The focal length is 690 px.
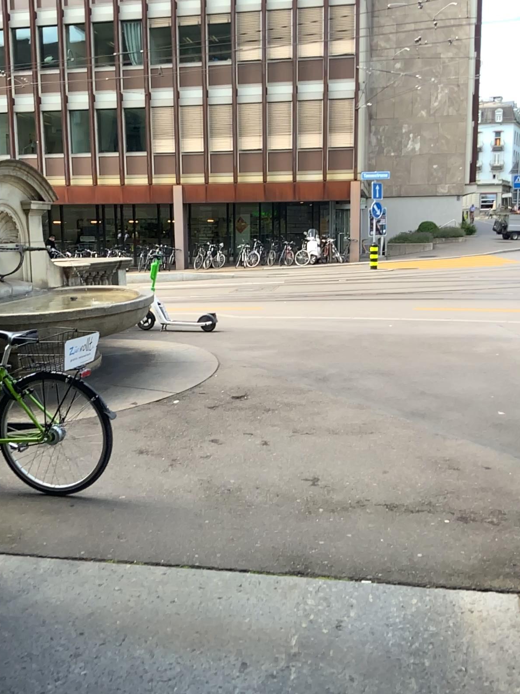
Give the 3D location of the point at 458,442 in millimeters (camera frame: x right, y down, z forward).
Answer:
(1331, 639, 4682)

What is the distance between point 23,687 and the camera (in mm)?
2249

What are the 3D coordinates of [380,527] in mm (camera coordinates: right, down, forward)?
(585, 878, 3420)

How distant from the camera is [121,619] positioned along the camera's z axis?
2.65 m

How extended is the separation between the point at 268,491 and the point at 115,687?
1754 millimetres

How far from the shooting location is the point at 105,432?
3.95 metres

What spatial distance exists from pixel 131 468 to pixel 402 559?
186 centimetres

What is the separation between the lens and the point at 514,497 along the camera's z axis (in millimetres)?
3724

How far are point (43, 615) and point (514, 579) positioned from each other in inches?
74.6

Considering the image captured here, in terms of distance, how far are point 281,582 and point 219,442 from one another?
75.3 inches

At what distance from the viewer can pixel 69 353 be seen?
3.72 metres

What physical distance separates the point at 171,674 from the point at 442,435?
3002mm

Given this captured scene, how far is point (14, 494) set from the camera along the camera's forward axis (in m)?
3.82

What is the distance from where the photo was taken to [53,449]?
457 cm

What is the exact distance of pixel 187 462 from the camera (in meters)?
4.39

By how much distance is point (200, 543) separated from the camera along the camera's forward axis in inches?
129

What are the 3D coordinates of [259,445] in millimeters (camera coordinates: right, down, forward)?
(-6, 662, 4687)
